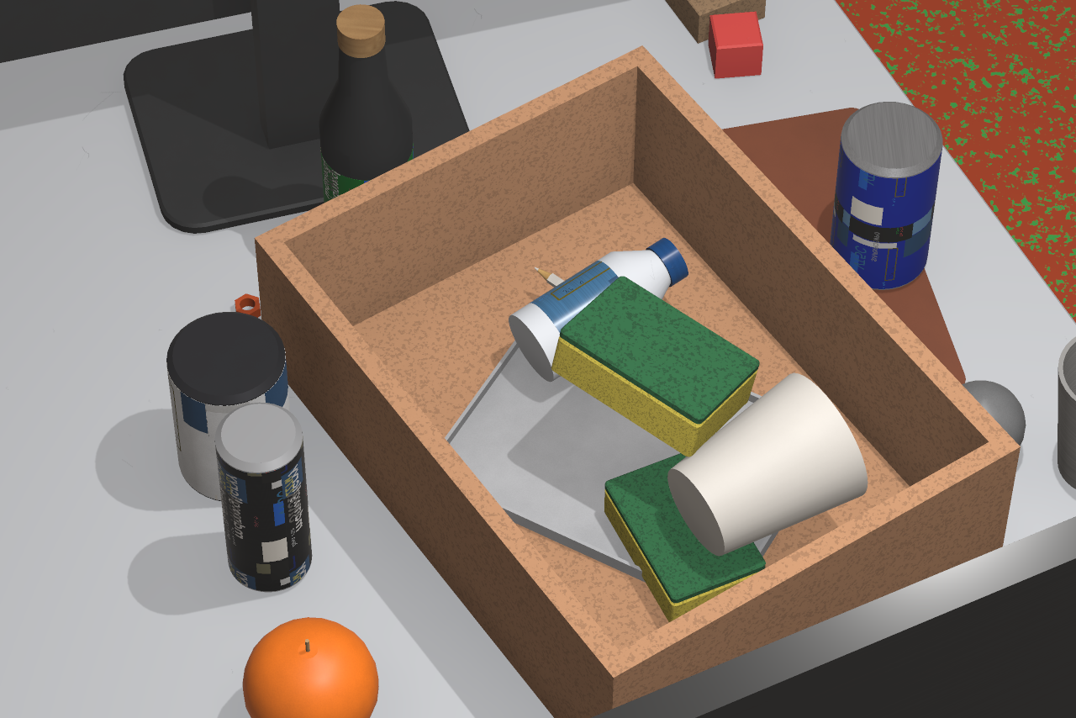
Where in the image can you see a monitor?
(239, 94)

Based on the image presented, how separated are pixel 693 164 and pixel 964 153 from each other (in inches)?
39.28

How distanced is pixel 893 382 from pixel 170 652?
0.48 metres

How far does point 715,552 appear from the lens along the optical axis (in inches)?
89.06

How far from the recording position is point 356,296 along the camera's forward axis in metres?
2.41

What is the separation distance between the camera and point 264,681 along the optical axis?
2183 mm

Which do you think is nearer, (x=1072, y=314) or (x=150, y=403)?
(x=150, y=403)

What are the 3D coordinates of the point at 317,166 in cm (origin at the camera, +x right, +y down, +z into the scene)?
(-15.1, -13.2, 250.8)

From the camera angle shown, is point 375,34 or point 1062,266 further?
point 1062,266

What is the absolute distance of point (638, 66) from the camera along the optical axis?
241.7 cm

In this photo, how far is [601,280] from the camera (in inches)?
93.22

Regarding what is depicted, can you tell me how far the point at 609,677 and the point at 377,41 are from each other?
43.9 centimetres

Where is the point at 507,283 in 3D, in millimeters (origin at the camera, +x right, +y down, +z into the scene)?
(-21, -50, 2453)

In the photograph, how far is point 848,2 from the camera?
348.1 cm

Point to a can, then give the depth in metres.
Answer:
(886, 192), 2.372 metres

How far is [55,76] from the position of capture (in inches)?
101.32

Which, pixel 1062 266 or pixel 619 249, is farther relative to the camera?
pixel 1062 266

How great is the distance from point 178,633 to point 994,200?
49.80 inches

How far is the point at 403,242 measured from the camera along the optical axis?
7.868 ft
